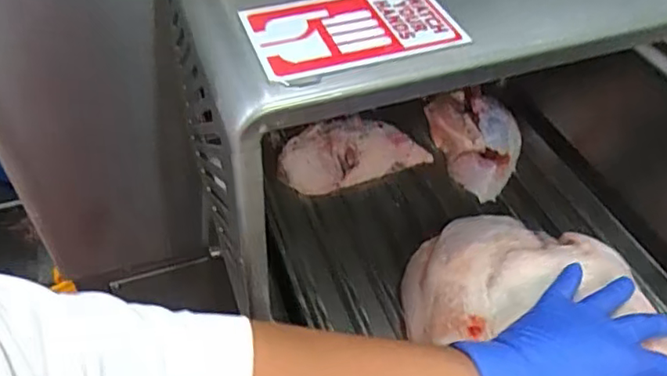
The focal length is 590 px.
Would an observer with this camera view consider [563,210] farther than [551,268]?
Yes

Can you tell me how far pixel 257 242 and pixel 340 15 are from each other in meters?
0.19

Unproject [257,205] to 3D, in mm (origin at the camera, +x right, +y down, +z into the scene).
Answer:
(-56, 13, 441)

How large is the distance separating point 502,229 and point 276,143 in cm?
36.6

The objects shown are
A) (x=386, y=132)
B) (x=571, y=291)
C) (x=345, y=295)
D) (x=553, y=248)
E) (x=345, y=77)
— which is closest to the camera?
(x=345, y=77)

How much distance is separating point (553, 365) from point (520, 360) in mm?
23

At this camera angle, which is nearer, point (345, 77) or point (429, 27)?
point (345, 77)

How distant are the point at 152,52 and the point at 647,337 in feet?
1.87

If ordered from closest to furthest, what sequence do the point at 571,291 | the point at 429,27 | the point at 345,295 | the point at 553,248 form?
the point at 429,27
the point at 571,291
the point at 553,248
the point at 345,295

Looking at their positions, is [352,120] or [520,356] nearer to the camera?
[520,356]

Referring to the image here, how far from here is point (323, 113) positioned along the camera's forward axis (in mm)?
392

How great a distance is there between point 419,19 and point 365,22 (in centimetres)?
4.1

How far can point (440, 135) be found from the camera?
2.727ft

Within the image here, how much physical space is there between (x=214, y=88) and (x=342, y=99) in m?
0.10

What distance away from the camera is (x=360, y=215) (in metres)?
0.81

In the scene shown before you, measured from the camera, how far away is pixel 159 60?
67.2 cm

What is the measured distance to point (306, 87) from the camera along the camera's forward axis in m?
0.39

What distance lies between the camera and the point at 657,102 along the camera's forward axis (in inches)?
31.91

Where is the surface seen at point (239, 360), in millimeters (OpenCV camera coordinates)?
(-60, 110, 376)

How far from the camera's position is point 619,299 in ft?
1.68

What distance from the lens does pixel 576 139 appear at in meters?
0.88

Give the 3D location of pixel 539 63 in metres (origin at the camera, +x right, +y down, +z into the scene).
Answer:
(0.150, -0.090, 0.431)

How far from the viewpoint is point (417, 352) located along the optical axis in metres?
0.41
